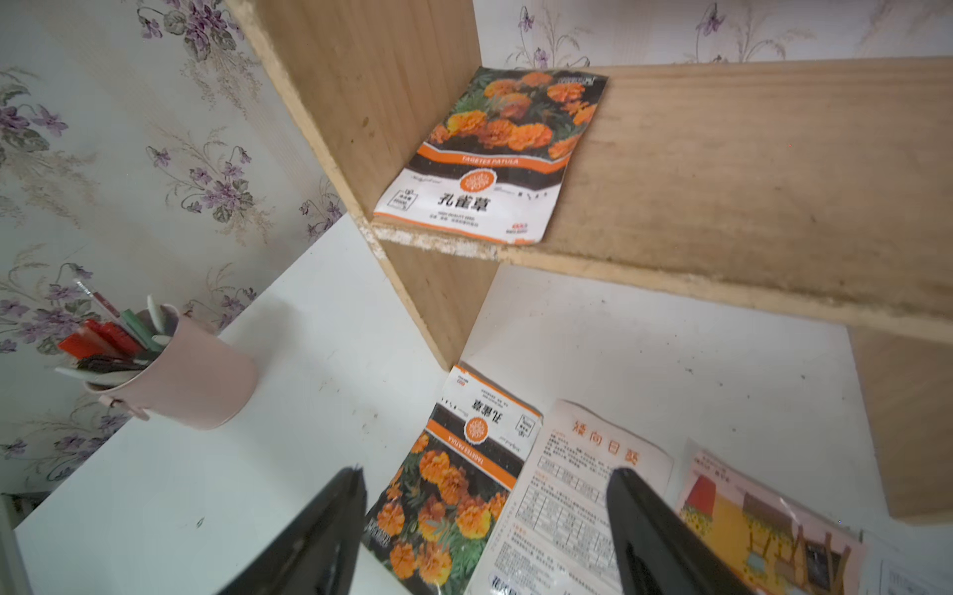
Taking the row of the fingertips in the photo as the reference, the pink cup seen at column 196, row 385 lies above it.
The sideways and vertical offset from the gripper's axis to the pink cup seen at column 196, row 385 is 30 cm to the left and 15 cm down.
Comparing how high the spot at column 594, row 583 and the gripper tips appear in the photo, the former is lower.
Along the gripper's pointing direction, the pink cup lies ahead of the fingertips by 21 cm.
